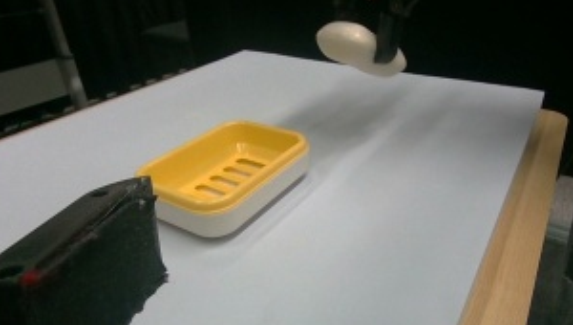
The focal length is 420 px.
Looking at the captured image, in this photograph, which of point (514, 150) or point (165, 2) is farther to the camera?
point (165, 2)

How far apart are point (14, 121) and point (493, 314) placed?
6.868 feet

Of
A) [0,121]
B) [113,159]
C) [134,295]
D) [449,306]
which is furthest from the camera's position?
[0,121]

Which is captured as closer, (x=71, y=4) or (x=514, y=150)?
(x=514, y=150)

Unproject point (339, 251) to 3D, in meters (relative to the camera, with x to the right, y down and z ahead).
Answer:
(0.037, 0.062, 0.284)

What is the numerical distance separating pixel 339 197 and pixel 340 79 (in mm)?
316

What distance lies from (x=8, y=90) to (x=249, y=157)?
1742 mm

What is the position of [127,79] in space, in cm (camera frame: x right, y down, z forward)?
(-80.3, -41.9, 220.0)

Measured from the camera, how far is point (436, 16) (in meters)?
0.899

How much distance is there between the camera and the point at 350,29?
346mm

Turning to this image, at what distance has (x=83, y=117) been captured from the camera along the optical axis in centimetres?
53.8

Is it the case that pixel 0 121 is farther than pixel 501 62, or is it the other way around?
pixel 0 121

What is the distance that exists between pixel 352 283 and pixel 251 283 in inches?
2.52

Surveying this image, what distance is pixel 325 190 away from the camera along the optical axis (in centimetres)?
35.4

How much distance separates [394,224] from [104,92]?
2.133m

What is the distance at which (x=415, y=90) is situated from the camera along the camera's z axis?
0.556 m

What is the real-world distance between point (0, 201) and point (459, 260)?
0.375m

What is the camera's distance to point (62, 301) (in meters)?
0.065

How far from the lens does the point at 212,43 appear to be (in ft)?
4.449

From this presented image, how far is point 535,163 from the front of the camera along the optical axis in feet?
1.302

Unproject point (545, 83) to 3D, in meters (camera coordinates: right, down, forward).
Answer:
(0.541, -0.166, 0.825)

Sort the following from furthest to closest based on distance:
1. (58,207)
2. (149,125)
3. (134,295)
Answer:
(149,125), (58,207), (134,295)

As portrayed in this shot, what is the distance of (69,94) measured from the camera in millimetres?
1712
